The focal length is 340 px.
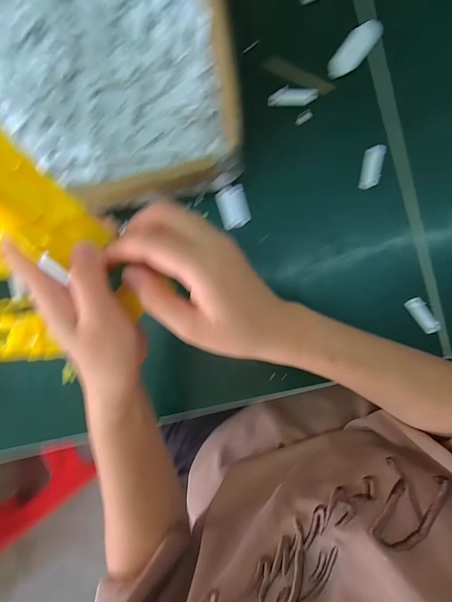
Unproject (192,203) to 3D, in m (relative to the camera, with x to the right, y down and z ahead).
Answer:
(-0.033, -0.098, 0.347)

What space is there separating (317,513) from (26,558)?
1.597m

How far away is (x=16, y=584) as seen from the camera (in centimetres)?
132.2

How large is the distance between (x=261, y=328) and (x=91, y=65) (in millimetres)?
263

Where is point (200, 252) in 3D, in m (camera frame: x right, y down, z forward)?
(-0.014, -0.028, 0.199)

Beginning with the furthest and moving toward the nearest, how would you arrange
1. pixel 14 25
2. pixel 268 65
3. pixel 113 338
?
pixel 268 65 → pixel 14 25 → pixel 113 338

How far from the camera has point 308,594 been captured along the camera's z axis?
0.672ft

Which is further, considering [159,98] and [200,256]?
[159,98]

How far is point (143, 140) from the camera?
30.4cm

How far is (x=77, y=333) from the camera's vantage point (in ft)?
0.702

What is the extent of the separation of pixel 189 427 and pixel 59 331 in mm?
301

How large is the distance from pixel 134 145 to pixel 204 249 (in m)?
0.161

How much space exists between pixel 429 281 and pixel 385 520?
211 millimetres

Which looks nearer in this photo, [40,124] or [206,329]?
[206,329]

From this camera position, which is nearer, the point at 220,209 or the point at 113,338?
the point at 113,338

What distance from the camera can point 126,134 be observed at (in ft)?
0.991

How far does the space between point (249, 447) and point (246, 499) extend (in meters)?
0.083

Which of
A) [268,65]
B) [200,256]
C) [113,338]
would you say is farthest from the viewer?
[268,65]

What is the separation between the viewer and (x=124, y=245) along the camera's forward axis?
206mm

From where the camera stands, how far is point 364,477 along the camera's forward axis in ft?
0.869

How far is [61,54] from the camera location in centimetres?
28.4

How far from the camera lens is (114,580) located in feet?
0.995

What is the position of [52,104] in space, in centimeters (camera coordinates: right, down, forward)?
(-14.1, -16.1, 28.8)
